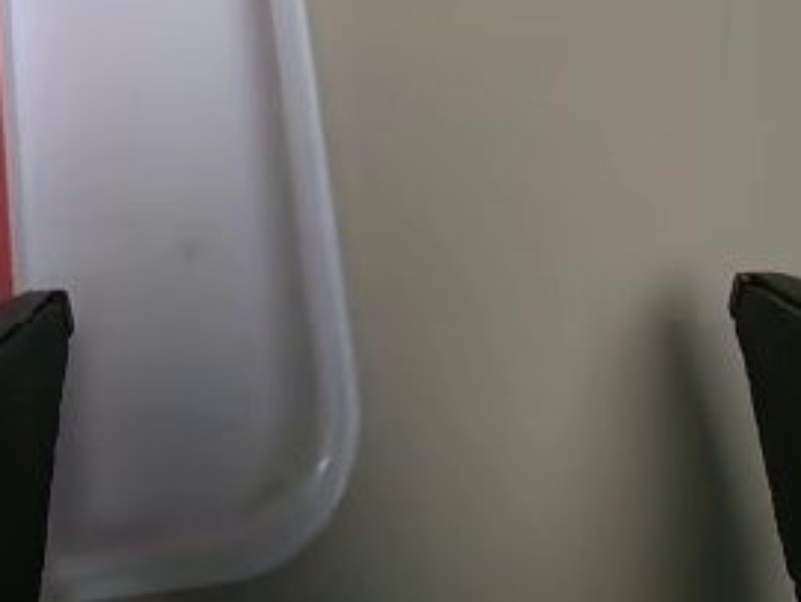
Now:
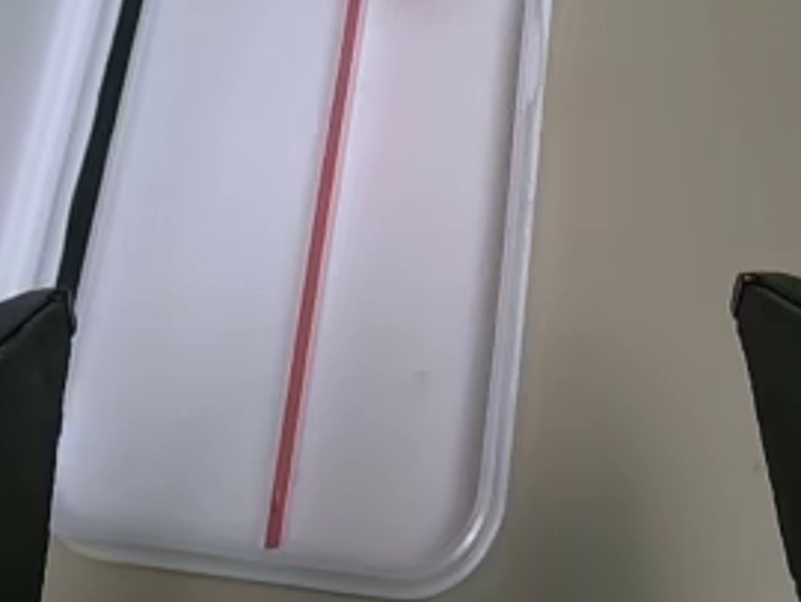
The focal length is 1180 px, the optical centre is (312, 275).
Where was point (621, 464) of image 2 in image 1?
out of view
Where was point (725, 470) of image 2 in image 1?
out of view
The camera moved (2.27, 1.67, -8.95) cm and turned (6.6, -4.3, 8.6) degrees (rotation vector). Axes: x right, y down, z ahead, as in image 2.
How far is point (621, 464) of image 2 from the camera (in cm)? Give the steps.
In image 1: out of view, so can't triangulate
Depth ~ 20.1 cm
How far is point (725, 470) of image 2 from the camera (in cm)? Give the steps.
In image 1: out of view, so can't triangulate
Depth ~ 19.7 cm
